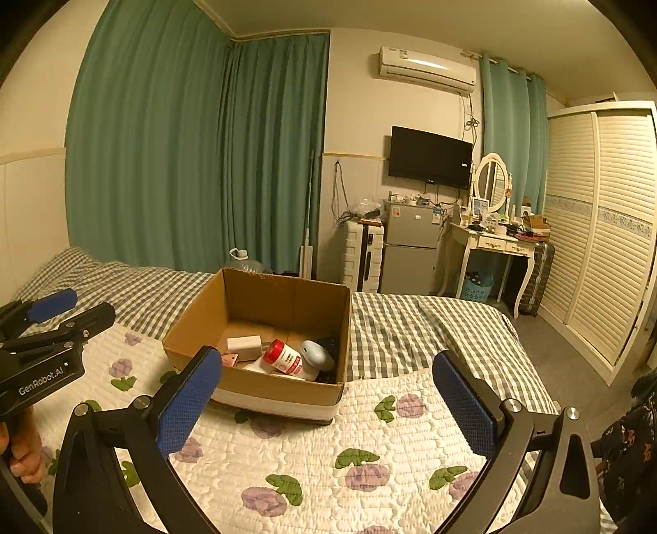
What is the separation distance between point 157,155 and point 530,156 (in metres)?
3.070

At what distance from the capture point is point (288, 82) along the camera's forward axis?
1.768 metres

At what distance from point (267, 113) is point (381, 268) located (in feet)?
5.503

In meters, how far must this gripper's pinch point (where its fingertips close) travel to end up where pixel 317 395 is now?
0.154

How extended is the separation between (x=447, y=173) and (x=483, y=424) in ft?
7.299

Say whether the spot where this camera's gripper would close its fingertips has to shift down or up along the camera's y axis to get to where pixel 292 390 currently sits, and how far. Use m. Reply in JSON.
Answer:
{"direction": "down", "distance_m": 0.086}

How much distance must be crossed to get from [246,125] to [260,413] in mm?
2342

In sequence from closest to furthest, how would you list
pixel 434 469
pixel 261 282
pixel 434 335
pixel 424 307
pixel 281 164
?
pixel 434 469
pixel 261 282
pixel 434 335
pixel 424 307
pixel 281 164

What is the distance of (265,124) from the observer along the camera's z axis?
75.41 inches

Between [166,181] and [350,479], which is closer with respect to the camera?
[350,479]

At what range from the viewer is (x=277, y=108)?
6.142 ft

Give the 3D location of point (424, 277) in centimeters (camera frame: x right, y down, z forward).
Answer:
(74.4, 1.3, 187.1)

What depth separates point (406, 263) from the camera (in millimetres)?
1829

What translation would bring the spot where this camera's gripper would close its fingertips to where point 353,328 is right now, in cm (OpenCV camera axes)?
(4.6, 6.1, 33.2)

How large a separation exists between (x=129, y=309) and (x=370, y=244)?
61.29 inches

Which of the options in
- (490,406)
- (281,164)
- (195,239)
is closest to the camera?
(490,406)

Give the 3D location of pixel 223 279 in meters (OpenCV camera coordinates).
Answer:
(-0.178, 0.007, 0.407)

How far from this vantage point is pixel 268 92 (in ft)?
5.951

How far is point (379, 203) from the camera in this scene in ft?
6.448

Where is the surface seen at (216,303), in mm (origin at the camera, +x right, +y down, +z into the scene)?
(-185, 45, 388)

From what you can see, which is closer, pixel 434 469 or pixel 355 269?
pixel 434 469

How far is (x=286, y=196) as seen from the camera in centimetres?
215.4

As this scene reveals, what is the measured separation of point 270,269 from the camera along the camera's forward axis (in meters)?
2.398

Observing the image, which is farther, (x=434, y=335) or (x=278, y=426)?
(x=434, y=335)

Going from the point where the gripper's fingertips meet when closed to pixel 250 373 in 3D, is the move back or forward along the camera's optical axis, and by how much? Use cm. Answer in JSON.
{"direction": "forward", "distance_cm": 11.5}

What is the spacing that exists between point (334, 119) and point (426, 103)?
2.719ft

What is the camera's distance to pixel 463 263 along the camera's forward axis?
1717 millimetres
